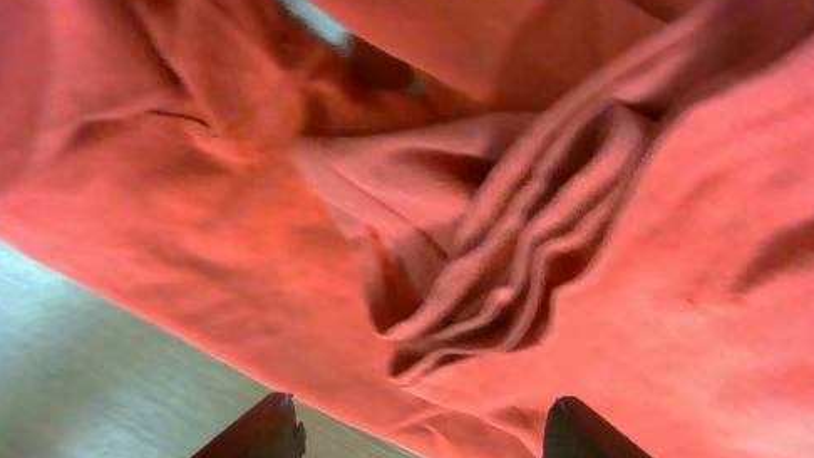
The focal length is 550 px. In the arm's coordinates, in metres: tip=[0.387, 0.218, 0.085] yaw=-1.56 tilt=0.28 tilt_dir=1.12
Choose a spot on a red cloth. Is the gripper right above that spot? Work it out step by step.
Red cloth: pixel (665, 250)
Going straight down, the gripper lands at: (475, 286)
Gap right in the picture ≈ 0.045 m
Gap up in the picture ≈ 0.018 m
Picture right, in the arm's axes = (cos(yaw), sin(yaw)) = (cos(-1.56), sin(-1.56)) = (0.011, -1.000)
Picture up, in the arm's axes = (-sin(yaw), cos(yaw)) = (1.000, 0.011)
Move = gap right × picture right + gap up × picture up = 0.045 × (0.011, -1.000) + 0.018 × (1.000, 0.011) = (0.018, -0.045) m
Goal = tip + move = (0.387, 0.218) + (0.018, -0.045) = (0.405, 0.173) m
Distance to move = √(0.018² + (-0.045)²) = 0.048 m
Lined up (within 0.02 m)? 0.048 ≥ 0.02, so no
